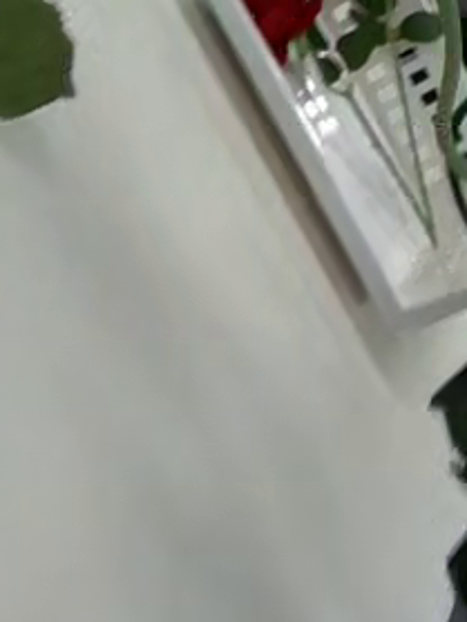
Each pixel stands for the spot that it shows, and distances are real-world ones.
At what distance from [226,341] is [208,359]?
27mm

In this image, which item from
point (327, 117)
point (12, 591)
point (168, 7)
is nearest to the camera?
point (12, 591)

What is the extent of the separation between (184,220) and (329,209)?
179 mm

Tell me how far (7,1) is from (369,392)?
441 millimetres

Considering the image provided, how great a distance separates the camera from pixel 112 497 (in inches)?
18.17

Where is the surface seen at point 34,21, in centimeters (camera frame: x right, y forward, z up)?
(-9.6, 40.9, 14.0)

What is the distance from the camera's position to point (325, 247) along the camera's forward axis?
2.463 feet

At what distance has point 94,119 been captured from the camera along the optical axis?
55.7 centimetres

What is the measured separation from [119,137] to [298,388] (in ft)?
0.72

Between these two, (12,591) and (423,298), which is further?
(423,298)

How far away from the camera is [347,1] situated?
0.77m

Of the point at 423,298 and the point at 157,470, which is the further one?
the point at 423,298

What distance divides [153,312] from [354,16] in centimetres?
39.6

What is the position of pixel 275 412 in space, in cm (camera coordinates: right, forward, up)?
(2.8, 60.5, -6.7)

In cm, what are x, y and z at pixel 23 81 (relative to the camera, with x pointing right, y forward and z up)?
(-10.6, 42.8, 11.5)

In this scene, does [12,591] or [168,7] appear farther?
[168,7]

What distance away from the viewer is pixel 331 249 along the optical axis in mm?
760

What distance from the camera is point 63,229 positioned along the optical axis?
0.50 m

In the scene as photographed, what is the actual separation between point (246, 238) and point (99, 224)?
15.9 cm

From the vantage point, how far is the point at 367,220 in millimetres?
825

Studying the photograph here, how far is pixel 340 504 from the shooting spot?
0.63 metres

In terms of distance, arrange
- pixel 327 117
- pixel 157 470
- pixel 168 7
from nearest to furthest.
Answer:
1. pixel 157 470
2. pixel 168 7
3. pixel 327 117

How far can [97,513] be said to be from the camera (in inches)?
17.71
